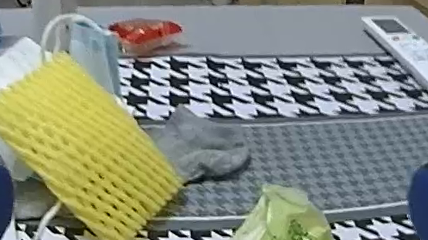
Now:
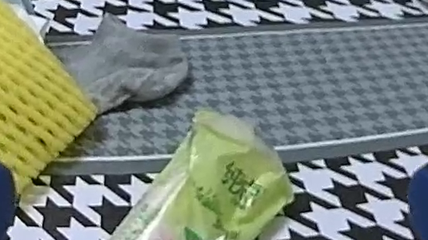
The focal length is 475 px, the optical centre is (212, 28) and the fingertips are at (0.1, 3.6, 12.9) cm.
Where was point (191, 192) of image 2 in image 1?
[268, 239]
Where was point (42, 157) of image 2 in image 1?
[144, 216]
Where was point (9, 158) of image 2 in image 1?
[120, 215]
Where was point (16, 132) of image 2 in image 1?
[125, 196]
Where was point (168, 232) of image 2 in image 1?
out of view
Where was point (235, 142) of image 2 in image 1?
[296, 205]
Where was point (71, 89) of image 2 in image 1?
[164, 165]
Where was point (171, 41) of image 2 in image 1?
[235, 129]
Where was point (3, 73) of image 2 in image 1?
[114, 151]
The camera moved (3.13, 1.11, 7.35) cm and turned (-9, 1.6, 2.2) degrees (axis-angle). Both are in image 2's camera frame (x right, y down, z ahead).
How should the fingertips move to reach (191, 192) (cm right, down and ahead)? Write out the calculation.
Match in image 1: (268, 239)
Lens distortion: too large to triangulate
Estimated depth ≈ 15.2 cm
Right of the camera ≈ -0.7 cm
Down from the camera ≈ 5.5 cm
From the fingertips = (right, down, depth) - fingertips = (-0.7, 5.5, 15.2) - (0.1, 3.6, 12.9) = (-0.8, 1.9, 2.3) cm
Would the fingertips close on that exact spot? no
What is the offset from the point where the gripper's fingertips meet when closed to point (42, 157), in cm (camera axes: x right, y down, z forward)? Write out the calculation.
Match in image 1: (144, 216)
Lens distortion: too large to triangulate
Estimated depth ≈ 19.0 cm
Right of the camera ≈ -7.3 cm
Down from the camera ≈ 5.6 cm
From the fingertips = (right, down, depth) - fingertips = (-7.3, 5.6, 19.0) - (0.1, 3.6, 12.9) = (-7.4, 2.0, 6.1) cm
Would the fingertips close on that exact spot? no
